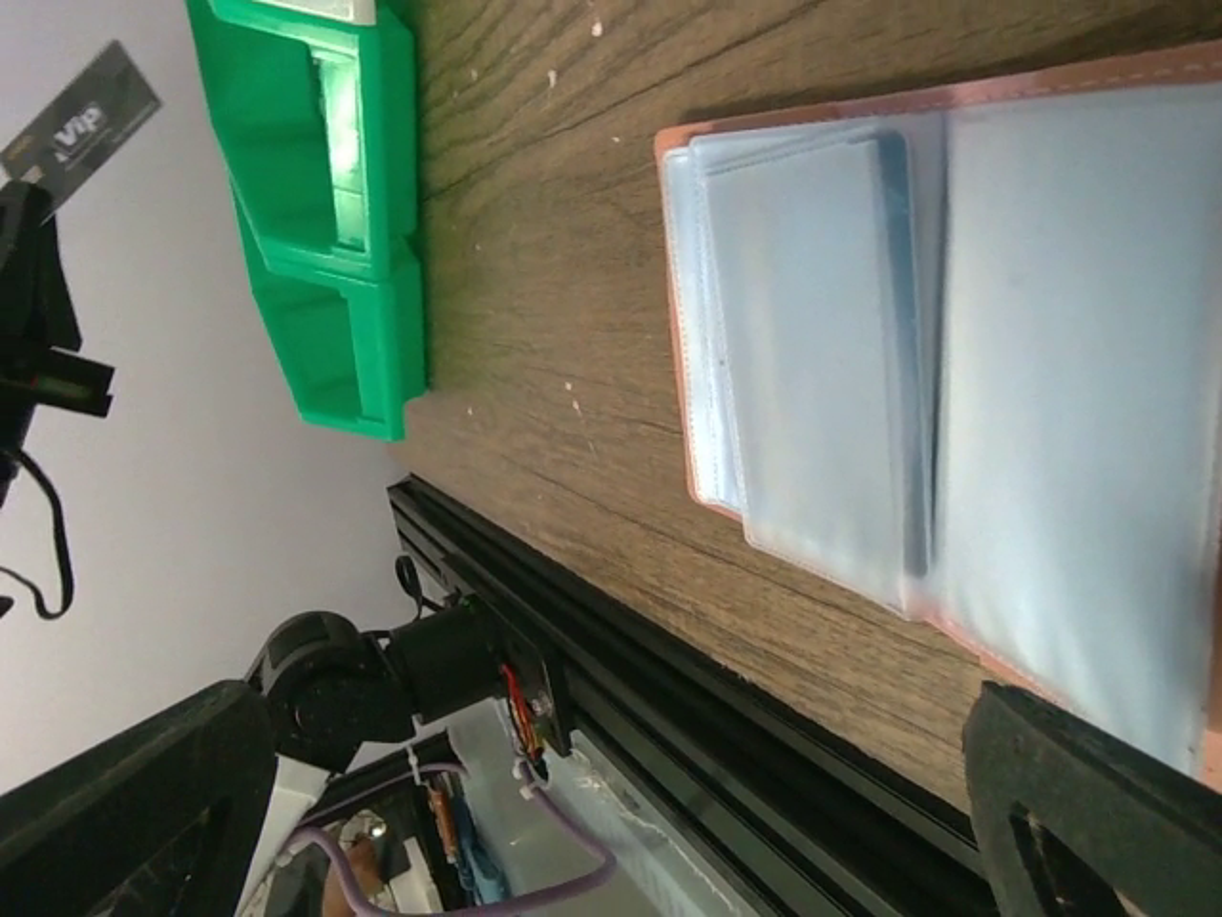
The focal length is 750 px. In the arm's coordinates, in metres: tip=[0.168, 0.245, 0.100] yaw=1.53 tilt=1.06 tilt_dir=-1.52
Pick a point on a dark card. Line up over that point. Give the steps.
Dark card: pixel (90, 119)
Spot straight below the gripper: (1002, 554)
Error right in the picture ≈ -0.404 m
Error up in the picture ≈ 0.044 m
Picture right, in the arm's axes = (cos(yaw), sin(yaw)) = (cos(1.53), sin(1.53)) = (0.041, 0.999)
Picture up, in the arm's axes = (-sin(yaw), cos(yaw)) = (-0.999, 0.041)
Move = error right * picture right + error up * picture up = -0.404 * (0.041, 0.999) + 0.044 * (-0.999, 0.041) = (-0.061, -0.402) m
Target = tip + move = (0.168, 0.245) + (-0.061, -0.402) = (0.107, -0.157) m
Length of the move = sqrt((-0.061)^2 + (-0.402)^2) = 0.407 m
Already lined up (within 0.02 m)? 0.407 >= 0.02, so no
